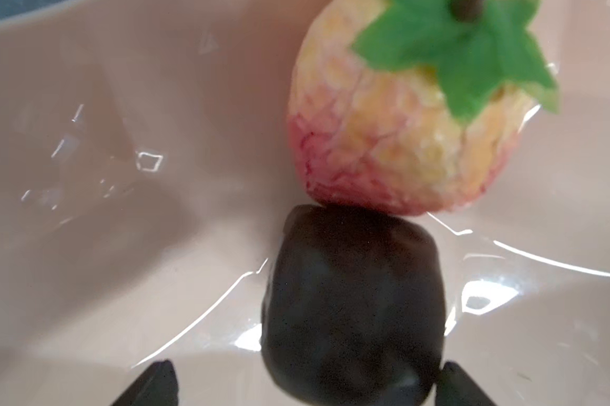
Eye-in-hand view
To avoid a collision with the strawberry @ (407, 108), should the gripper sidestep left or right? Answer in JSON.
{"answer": "left"}

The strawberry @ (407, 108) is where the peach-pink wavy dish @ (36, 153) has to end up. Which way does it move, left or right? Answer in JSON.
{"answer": "right"}

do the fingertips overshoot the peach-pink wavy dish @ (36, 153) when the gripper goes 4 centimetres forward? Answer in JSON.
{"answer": true}

